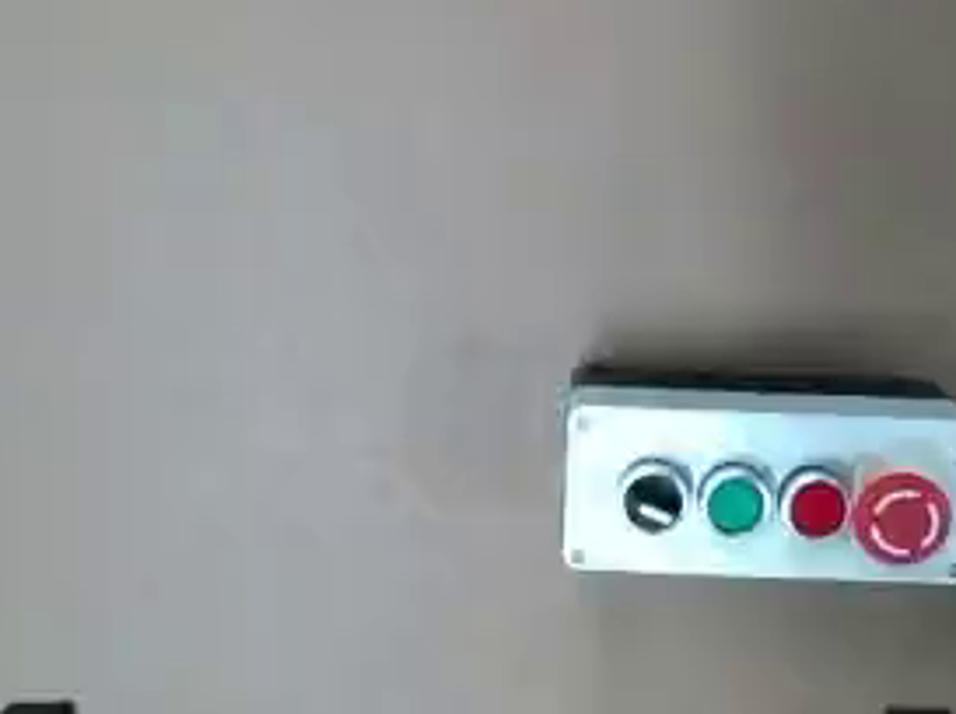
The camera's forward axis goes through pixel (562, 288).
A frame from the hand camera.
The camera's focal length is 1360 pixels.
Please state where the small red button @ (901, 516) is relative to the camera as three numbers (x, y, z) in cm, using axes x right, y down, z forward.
(13.6, 9.1, 54.4)
